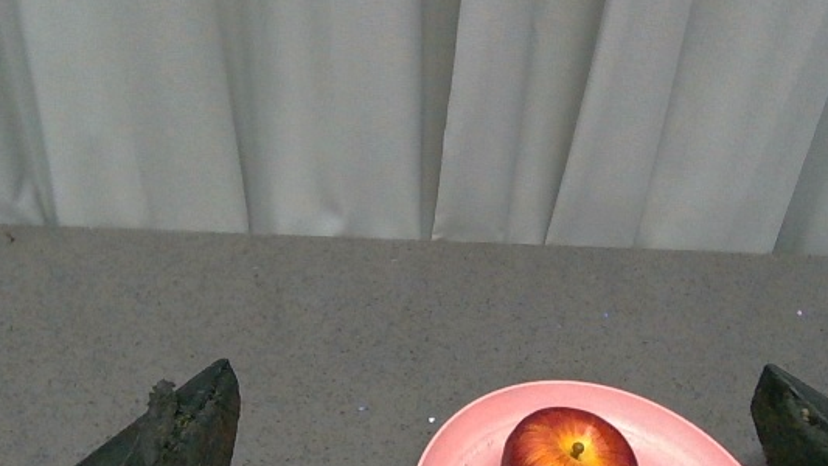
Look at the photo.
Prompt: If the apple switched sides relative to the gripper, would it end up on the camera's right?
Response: No

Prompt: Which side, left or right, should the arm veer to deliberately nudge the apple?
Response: Right

